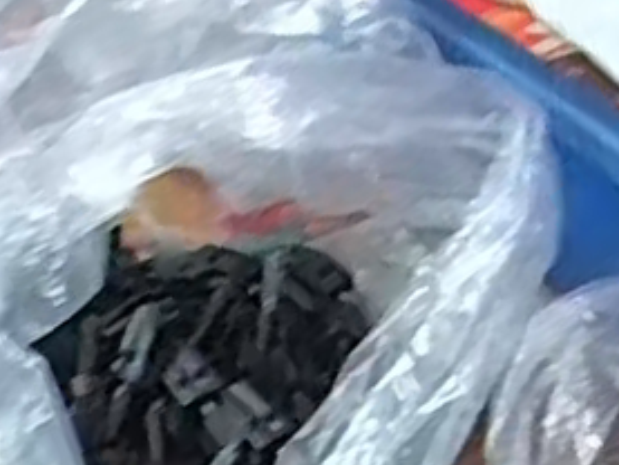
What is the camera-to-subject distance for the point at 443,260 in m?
0.371

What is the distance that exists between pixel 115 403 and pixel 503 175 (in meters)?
0.123

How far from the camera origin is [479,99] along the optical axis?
376 millimetres

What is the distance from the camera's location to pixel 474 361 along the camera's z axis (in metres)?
0.353

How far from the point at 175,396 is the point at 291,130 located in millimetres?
82

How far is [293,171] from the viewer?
0.384 metres

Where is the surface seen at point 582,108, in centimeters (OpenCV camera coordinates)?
(7.4, -3.4, 38.4)

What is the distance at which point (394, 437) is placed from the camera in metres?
0.350

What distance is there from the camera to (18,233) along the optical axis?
35.8 centimetres

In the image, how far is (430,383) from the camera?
1.171 feet

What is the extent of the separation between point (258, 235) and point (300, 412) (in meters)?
0.090

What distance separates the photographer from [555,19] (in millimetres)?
555

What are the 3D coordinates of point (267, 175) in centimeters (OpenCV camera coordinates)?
(-1.3, -1.6, 39.2)

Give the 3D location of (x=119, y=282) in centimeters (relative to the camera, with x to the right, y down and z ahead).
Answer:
(-5.8, 1.5, 41.0)

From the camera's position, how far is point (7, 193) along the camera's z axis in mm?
360
